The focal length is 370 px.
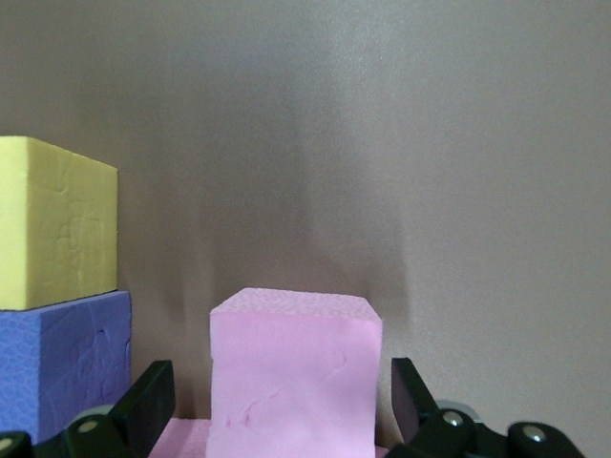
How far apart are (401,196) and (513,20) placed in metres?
0.108

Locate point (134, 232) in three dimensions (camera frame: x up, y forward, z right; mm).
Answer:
(-1, 192, -91)

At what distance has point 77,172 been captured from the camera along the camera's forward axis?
16.1 cm

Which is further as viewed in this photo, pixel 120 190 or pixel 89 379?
pixel 120 190

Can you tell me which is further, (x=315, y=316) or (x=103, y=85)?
(x=103, y=85)

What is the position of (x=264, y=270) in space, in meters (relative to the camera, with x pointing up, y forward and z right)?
(-0.021, 0.189, -0.022)

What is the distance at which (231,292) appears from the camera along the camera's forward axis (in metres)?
0.190

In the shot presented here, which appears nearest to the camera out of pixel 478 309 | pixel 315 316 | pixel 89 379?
pixel 315 316

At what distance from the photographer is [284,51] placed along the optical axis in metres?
0.193

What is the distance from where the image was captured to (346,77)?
19.1cm

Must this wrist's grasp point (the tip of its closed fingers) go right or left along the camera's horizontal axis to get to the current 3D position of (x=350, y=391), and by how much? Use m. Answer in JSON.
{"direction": "right", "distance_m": 0.025}

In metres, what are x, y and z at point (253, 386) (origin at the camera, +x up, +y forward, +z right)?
(-0.053, 0.125, -0.018)

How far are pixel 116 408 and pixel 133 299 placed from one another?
86 mm

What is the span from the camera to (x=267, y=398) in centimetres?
12.5

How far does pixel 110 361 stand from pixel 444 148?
0.193m

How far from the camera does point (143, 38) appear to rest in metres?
0.196

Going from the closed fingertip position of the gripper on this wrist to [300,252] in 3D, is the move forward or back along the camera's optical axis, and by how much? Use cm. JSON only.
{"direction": "forward", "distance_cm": 2.5}

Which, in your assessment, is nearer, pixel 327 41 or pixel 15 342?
pixel 15 342

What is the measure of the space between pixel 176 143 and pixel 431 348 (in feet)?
0.554

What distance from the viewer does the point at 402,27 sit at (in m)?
0.191

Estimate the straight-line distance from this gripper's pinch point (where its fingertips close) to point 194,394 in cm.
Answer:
5.9

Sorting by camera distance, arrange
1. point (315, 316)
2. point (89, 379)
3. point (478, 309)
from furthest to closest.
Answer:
point (478, 309) → point (89, 379) → point (315, 316)

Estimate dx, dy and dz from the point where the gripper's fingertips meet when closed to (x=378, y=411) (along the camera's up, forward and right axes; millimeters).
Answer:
(-32, 22, 47)

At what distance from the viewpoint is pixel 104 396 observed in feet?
0.544

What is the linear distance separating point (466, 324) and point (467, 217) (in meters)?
0.055

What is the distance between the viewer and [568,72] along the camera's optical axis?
188 millimetres

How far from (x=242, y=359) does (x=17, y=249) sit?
0.090 meters
